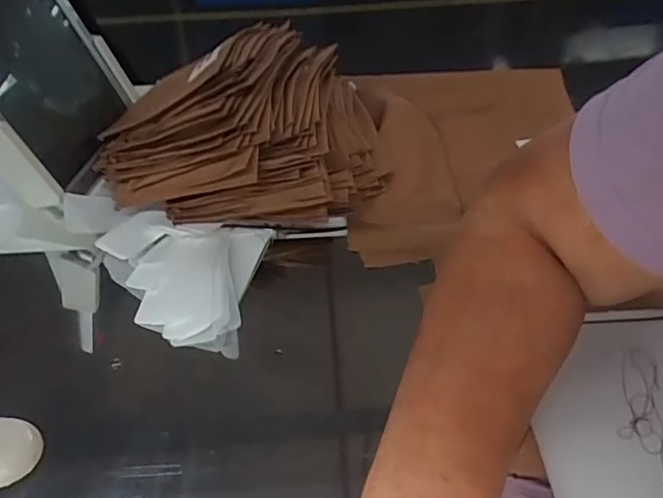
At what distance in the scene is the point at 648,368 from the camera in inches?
16.74

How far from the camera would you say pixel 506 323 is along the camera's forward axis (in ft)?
1.015

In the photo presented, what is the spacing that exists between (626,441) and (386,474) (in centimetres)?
19.6

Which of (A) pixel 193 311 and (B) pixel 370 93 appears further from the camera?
(B) pixel 370 93

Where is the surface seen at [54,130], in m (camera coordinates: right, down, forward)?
(-0.247, -0.106, 0.501)

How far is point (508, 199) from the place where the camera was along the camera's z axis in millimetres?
336

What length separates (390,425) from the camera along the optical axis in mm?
317

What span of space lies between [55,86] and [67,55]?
3.1 centimetres

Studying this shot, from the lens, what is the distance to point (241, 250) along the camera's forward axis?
48.8cm

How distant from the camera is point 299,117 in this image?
1.600ft

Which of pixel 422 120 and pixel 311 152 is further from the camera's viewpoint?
pixel 422 120

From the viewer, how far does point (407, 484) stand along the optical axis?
290 millimetres

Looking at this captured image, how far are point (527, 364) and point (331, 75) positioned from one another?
398 millimetres

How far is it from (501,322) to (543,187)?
0.081 meters

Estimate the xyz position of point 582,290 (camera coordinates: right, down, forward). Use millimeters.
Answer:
(149, 25, 334)

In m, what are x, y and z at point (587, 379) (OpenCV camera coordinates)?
(0.193, 0.098, 0.424)

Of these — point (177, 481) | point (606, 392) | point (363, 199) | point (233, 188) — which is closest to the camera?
point (177, 481)

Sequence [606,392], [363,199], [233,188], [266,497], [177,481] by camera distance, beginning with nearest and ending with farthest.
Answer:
1. [177,481]
2. [606,392]
3. [233,188]
4. [363,199]
5. [266,497]

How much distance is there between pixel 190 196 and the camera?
48.1 cm

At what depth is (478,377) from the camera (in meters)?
0.307

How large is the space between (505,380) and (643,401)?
0.172 meters

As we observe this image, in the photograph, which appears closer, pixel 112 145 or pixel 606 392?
pixel 606 392

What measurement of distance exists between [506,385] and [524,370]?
0.013 meters
